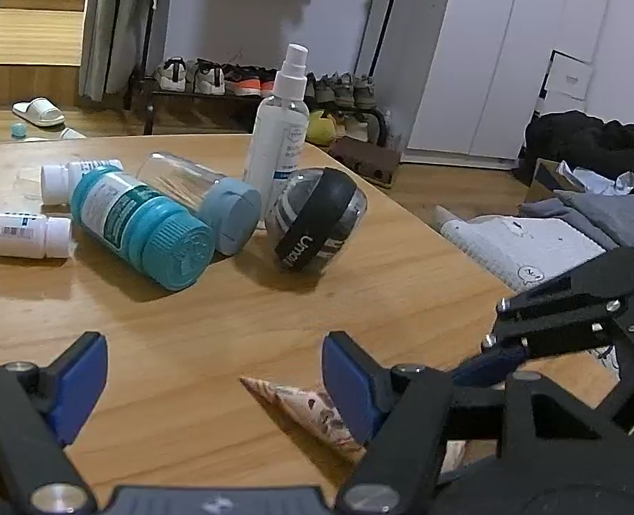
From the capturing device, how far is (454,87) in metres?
2.127

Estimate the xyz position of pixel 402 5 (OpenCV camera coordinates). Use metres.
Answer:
(0.396, -1.046, 2.069)

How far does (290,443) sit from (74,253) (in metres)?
0.181

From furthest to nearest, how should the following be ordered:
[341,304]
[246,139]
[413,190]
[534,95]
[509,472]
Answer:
1. [534,95]
2. [413,190]
3. [246,139]
4. [341,304]
5. [509,472]

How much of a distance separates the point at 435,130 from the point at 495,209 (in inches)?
16.49

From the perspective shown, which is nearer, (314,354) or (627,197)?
(314,354)

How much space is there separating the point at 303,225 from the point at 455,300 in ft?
0.453

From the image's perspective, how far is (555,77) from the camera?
2.385 m

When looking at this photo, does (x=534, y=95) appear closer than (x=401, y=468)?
No

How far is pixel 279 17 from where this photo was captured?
2.067 meters

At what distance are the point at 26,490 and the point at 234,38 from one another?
2.192m

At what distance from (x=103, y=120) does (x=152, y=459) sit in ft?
6.168

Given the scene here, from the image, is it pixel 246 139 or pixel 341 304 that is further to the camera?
pixel 246 139

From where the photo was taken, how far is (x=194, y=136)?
1.745ft

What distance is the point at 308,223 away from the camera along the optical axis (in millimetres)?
326

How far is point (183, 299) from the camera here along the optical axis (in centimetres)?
30.7

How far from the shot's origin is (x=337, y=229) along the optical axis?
1.077 ft

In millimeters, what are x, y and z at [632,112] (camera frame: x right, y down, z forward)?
(1685, -696, 2359)

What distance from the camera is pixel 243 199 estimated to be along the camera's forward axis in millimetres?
338

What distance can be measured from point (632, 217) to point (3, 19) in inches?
119.75

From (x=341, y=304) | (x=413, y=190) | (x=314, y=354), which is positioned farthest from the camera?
(x=413, y=190)

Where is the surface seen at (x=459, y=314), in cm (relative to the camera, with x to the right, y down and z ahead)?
(10.3, 4.1, 37.4)

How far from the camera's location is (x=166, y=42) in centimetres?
190.0
